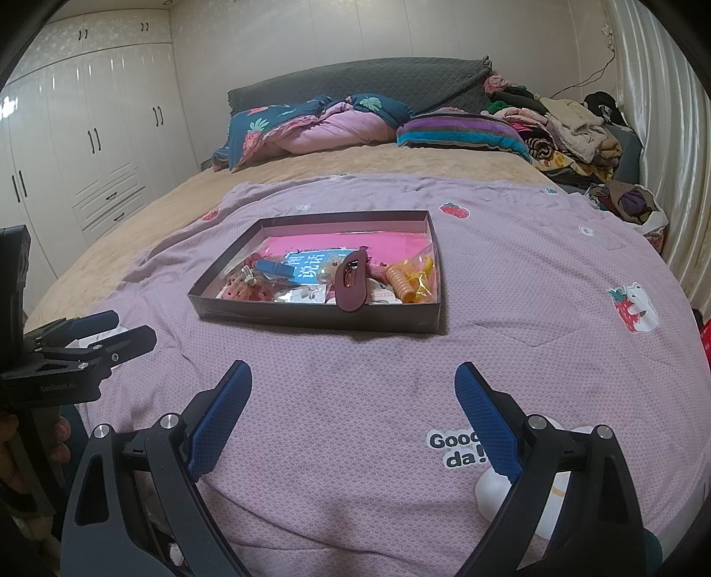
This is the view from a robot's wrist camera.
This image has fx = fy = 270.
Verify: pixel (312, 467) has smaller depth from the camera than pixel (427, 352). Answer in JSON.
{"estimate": true}
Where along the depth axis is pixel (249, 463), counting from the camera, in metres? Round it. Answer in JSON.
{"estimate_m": 0.18}
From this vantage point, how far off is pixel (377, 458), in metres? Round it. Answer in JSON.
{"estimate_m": 0.18}
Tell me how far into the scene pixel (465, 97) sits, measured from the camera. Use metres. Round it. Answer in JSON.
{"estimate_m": 1.51}
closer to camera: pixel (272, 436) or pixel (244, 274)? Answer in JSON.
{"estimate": "pixel (272, 436)"}
